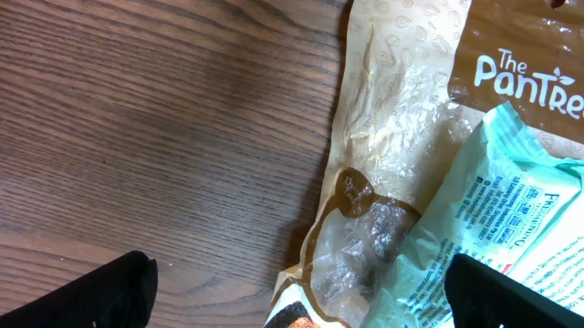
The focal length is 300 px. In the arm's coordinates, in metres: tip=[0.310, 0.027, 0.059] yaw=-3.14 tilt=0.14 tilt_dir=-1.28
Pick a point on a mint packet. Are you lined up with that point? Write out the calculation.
Mint packet: pixel (509, 189)
Going straight down, the gripper lands at: (296, 187)
Gap right in the image ≈ 0.065 m
Gap up in the image ≈ 0.028 m
Image right, in the arm's axes = (cos(yaw), sin(yaw)) = (cos(-3.14), sin(-3.14)) = (-1.000, -0.002)
Image up, in the arm's axes = (-sin(yaw), cos(yaw)) = (0.002, -1.000)
Move = gap right × image right + gap up × image up = 0.065 × (-1.000, -0.002) + 0.028 × (0.002, -1.000) = (-0.065, -0.028) m
New position = tip + move = (0.310, 0.027) + (-0.065, -0.028) = (0.245, -0.001) m
Length of the move = √((-0.065)² + (-0.028)²) = 0.071 m
Lined up (within 0.02 m)? 0.071 ≥ 0.02, so no
